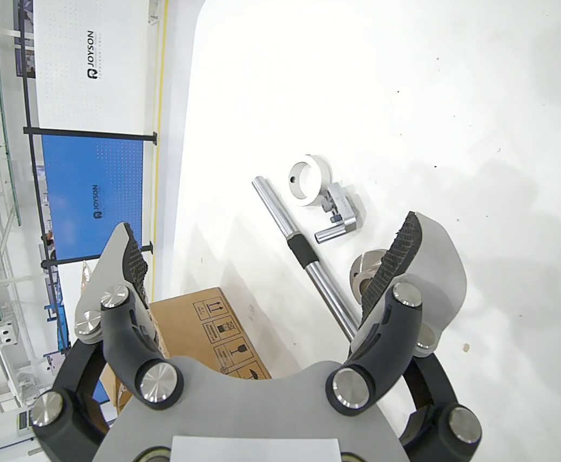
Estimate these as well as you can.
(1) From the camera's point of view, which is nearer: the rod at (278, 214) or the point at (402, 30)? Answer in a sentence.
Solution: Between the rod at (278, 214) and the point at (402, 30), the one that comes first in depth is the point at (402, 30).
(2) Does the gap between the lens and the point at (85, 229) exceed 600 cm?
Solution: No.
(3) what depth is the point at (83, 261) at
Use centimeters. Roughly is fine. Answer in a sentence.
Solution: The camera sees the point at (83, 261) at a depth of 281 cm.
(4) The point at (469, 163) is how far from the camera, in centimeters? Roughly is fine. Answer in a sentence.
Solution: In this image, the depth of the point at (469, 163) is roughly 16 cm.
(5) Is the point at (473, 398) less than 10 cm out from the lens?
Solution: No.
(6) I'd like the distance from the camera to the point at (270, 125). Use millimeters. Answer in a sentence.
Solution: In this image, the depth of the point at (270, 125) is roughly 290 mm.
